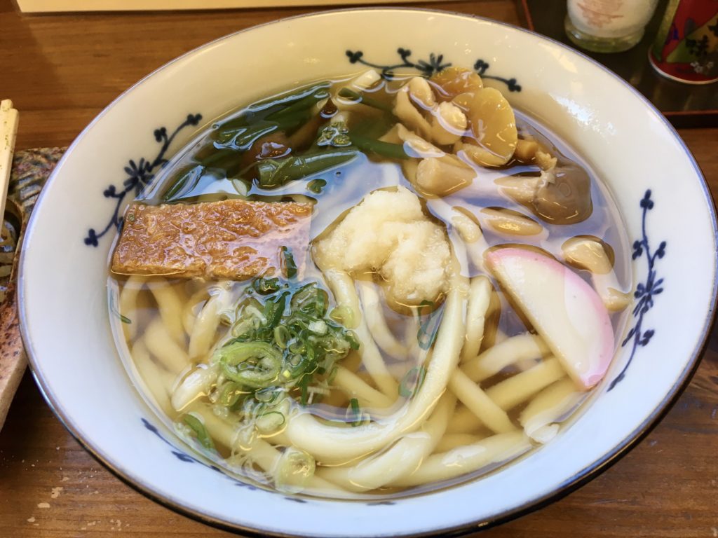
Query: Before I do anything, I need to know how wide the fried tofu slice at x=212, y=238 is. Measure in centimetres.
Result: My estimate is 2.4 cm.
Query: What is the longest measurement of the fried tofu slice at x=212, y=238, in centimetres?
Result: 6.2 cm end to end.
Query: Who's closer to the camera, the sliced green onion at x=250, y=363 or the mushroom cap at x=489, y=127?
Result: The sliced green onion.
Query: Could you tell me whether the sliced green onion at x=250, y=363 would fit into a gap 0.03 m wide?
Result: Yes.
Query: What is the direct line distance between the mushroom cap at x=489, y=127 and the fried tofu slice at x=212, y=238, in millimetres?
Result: Roughly 104 mm in a straight line.
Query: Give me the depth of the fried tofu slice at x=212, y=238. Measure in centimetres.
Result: Depth: 25.7 cm.
